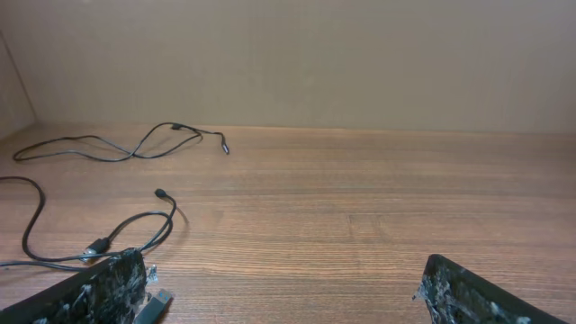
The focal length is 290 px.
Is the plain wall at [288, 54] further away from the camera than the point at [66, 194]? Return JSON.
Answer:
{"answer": true}
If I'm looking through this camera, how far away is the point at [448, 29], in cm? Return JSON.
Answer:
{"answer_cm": 51.7}
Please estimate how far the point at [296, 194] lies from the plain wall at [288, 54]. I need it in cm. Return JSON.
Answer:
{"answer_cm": 28.3}
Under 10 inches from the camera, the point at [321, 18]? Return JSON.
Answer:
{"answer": false}
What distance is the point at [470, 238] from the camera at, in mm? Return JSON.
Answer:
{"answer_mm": 348}
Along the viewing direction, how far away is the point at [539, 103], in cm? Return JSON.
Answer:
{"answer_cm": 58.3}
